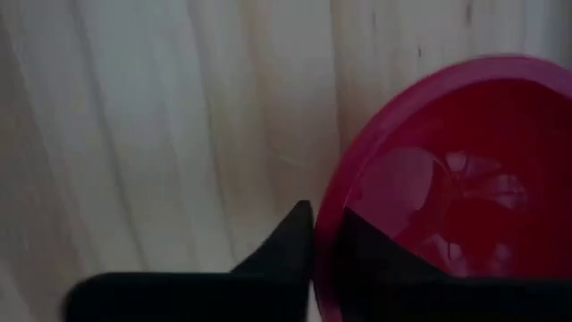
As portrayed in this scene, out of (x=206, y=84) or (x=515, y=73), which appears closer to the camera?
(x=515, y=73)

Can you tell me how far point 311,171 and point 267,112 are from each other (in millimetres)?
33

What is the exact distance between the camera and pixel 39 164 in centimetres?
11.4

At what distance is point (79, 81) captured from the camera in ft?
0.363

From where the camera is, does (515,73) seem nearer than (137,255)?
Yes

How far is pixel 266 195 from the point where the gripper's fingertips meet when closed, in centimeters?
3.0

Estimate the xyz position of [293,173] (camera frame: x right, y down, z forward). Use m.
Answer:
(0.003, 0.005, 0.132)

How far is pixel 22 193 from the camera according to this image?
0.115 metres

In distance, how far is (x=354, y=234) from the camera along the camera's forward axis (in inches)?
3.16

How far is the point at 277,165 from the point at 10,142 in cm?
10.4

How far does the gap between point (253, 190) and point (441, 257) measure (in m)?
0.083

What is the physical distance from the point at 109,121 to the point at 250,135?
5.6 centimetres

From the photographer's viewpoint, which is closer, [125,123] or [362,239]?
[362,239]

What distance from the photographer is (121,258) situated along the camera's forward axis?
4.97 inches

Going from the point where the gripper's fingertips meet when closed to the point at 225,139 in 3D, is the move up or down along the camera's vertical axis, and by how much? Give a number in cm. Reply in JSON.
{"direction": "up", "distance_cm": 2.8}

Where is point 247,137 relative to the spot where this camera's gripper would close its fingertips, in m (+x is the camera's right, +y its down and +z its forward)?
(-0.028, -0.029, 0.016)

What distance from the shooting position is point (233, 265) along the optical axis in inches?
2.38

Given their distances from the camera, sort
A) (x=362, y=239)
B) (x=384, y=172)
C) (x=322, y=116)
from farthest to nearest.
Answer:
(x=322, y=116) > (x=384, y=172) > (x=362, y=239)

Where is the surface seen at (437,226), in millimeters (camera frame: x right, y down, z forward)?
(60, 26, 116)

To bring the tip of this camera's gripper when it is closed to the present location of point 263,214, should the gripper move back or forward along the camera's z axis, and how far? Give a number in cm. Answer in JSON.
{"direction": "forward", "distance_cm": 2.3}

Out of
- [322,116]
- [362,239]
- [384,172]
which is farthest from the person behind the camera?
[322,116]

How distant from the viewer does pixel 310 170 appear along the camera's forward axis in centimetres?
13.2

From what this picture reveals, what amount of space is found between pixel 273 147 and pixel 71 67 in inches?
3.28

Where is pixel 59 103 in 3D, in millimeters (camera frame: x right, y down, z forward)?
(-88, -23, 111)

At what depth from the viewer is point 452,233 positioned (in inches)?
4.60

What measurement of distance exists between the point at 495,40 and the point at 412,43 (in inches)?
1.69

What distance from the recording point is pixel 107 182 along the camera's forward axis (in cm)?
11.9
